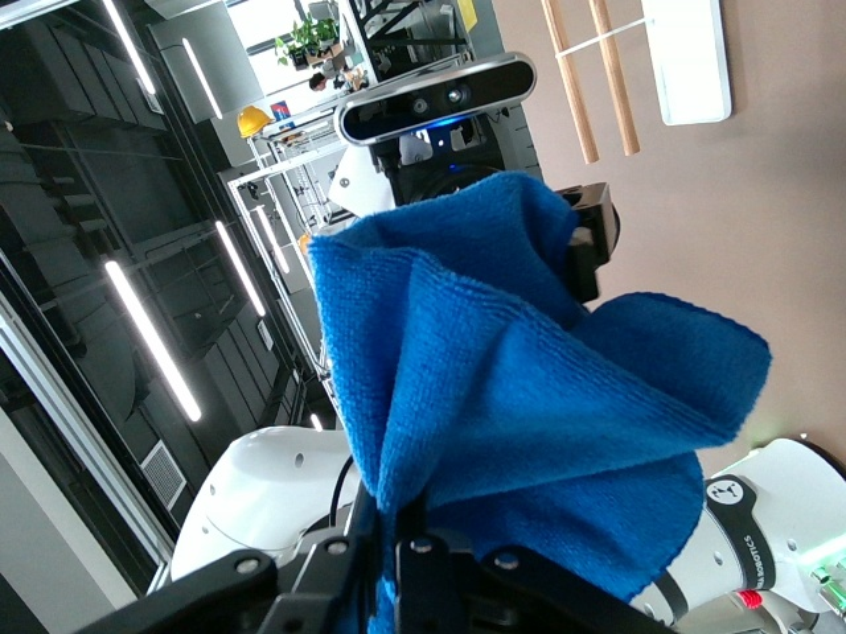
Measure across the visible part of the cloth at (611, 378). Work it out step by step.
Actual span ≈ 12.2 cm
Opposite edges: (343, 421), (769, 353)
Span in the image = sqrt((769 - 343)^2 + (421 - 353)^2) = 431 px
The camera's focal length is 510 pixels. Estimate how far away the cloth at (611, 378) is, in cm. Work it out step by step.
Distance = focal length * actual span / span in the image = 510 * 12.2 / 431 = 14.4 cm
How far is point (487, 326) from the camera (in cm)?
13.4
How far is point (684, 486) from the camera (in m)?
0.157
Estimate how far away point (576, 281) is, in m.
0.187
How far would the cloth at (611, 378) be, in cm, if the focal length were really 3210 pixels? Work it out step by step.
Distance = focal length * actual span / span in the image = 3210 * 12.2 / 431 = 90.9 cm
